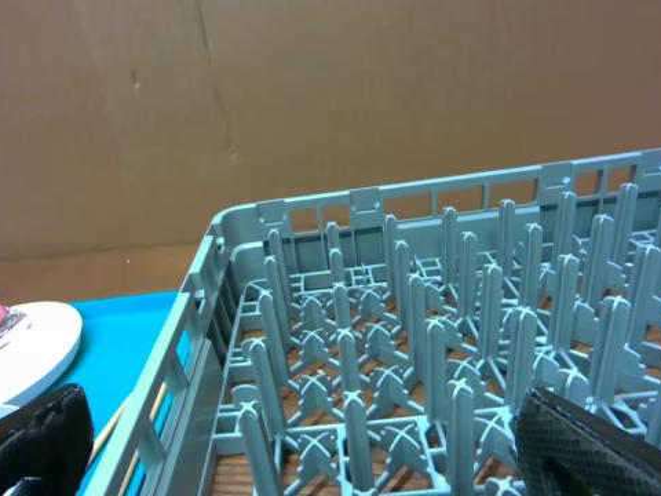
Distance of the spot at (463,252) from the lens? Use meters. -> Approximately 0.366m.
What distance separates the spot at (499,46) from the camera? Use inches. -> About 20.6in.
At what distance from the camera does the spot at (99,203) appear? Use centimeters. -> It's about 62.5cm away.
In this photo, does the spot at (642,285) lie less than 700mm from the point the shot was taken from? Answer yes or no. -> yes
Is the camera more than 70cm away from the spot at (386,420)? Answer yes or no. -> no
